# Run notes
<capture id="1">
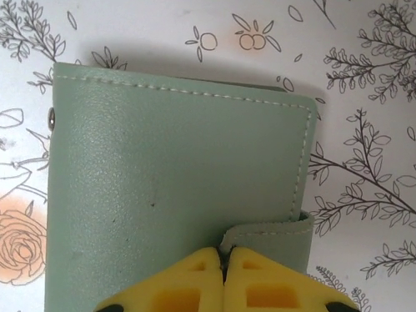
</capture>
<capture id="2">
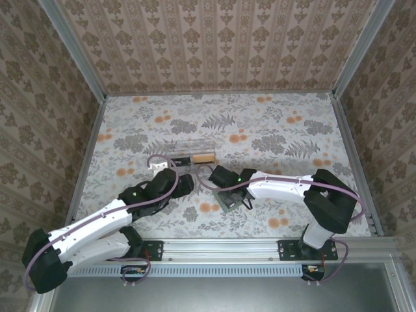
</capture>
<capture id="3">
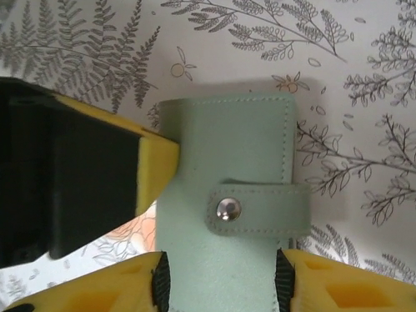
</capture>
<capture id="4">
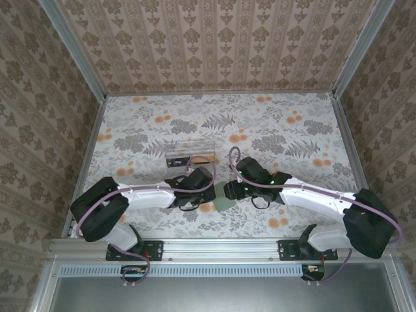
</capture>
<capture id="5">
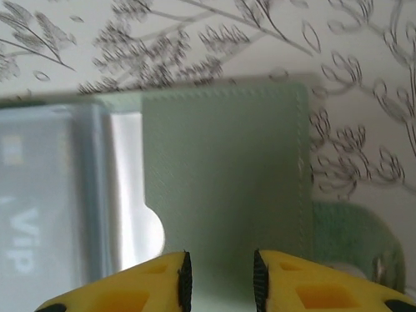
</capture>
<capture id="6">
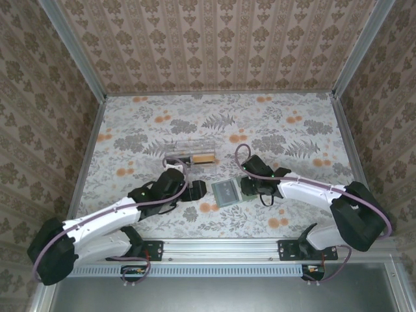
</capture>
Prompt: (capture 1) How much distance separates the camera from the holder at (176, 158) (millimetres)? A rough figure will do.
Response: Approximately 95 millimetres.

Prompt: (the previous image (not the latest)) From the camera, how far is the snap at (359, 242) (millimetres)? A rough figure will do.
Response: Approximately 113 millimetres.

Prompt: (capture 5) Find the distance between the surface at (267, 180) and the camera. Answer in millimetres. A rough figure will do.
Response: Approximately 116 millimetres.

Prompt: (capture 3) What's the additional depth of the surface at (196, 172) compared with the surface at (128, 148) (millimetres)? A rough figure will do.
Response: Approximately 32 millimetres.

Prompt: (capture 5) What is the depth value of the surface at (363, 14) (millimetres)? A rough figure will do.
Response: Approximately 107 millimetres.

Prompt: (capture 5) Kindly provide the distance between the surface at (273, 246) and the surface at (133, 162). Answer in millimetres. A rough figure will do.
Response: Approximately 61 millimetres.

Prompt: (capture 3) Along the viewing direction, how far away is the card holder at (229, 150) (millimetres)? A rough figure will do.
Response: Approximately 151 millimetres.

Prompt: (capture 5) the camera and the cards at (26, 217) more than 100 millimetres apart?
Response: Yes.

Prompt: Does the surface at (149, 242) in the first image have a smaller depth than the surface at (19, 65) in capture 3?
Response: Yes.

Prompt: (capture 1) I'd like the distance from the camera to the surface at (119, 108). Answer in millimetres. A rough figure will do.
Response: Approximately 91 millimetres.

